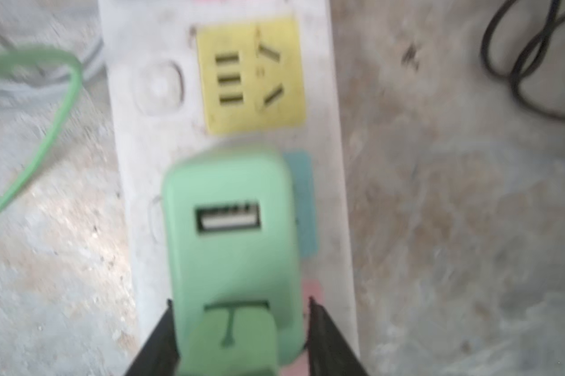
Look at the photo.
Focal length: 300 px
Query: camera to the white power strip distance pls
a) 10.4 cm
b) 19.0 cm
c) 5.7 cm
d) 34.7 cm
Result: a
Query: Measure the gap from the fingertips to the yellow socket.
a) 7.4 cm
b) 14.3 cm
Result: a
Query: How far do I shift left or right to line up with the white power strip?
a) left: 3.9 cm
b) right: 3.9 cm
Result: a
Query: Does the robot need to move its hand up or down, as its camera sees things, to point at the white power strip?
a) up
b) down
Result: a
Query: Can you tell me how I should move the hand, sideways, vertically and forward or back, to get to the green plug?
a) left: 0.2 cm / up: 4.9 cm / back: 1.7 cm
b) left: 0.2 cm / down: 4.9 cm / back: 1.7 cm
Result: a
